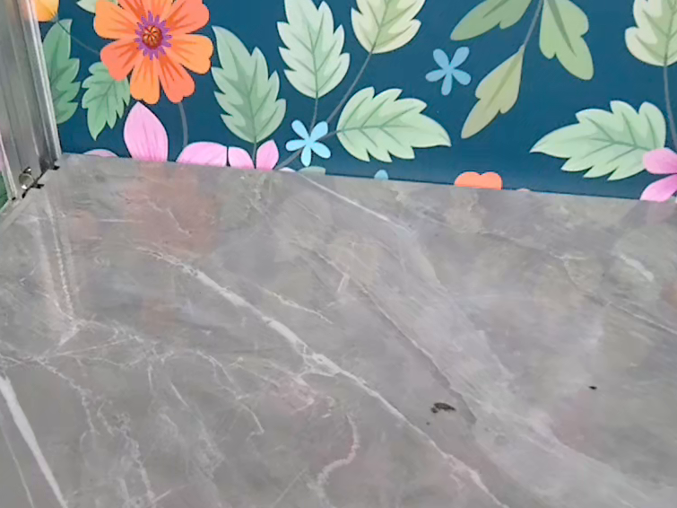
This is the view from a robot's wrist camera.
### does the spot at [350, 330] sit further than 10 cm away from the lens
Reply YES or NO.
YES

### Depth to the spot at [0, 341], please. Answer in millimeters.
Roughly 274 mm

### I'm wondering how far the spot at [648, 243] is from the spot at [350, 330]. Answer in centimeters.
Roughly 20.6 cm

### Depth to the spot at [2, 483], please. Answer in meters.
Roughly 0.208 m

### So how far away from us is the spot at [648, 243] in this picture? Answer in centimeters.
Roughly 40.2 cm

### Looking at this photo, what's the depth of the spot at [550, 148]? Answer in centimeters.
Roughly 43.4 cm

